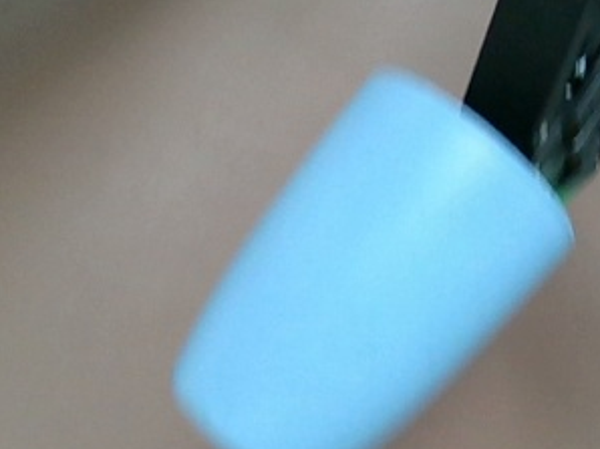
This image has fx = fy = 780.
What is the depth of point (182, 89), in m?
0.740
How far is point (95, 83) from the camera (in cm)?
68.9
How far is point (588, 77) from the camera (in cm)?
29.9
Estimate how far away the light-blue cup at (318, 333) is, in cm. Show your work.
Real size ≈ 13.2 cm
Edge pixels: (218, 445), (498, 134)
Size in the image = √((498 − 218)² + (445 − 134)²) = 418 px
Distance = focal length × real size / size in the image = 780 × 13.2 / 418 = 24.6 cm
